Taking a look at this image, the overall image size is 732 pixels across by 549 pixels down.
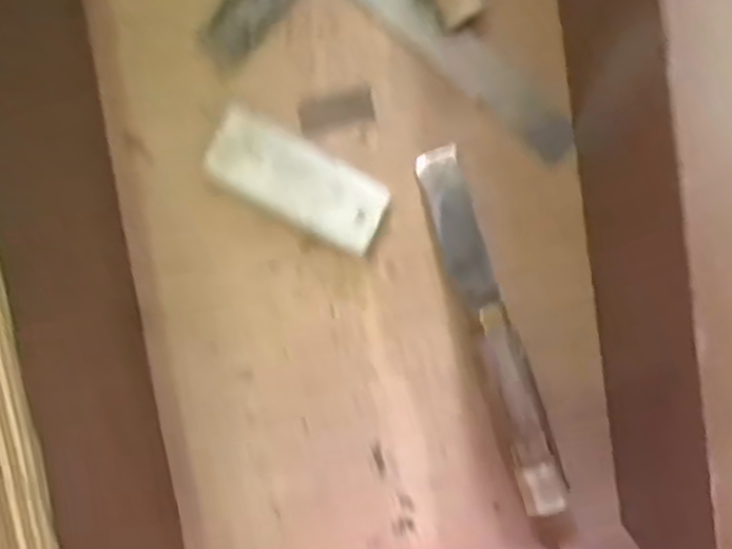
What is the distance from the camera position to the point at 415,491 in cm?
44.7

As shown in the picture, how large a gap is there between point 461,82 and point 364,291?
0.131 m

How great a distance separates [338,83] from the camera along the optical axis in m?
0.416

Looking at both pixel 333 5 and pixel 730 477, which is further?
pixel 333 5

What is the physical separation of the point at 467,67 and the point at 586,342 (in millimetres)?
174

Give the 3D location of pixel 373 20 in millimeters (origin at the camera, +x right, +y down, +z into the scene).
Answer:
(4, -142, 416)

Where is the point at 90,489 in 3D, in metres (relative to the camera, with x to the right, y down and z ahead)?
(-0.123, 0.096, 0.330)

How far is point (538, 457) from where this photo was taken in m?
0.406

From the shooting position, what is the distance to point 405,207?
16.73 inches

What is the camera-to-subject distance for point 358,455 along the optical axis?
0.442 metres

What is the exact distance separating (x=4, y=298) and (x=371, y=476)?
0.804 ft

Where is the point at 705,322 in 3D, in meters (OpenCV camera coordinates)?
(0.129, 0.018, 0.281)

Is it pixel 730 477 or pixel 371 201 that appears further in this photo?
pixel 371 201

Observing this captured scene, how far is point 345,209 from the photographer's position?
0.407m

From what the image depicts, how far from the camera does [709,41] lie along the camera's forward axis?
269 mm

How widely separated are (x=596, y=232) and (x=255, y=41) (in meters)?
0.220

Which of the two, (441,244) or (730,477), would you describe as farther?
(441,244)

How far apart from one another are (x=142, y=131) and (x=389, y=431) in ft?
0.739

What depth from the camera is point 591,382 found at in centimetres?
44.0

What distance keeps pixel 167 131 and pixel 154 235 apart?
0.196ft

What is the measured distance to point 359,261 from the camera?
16.96 inches
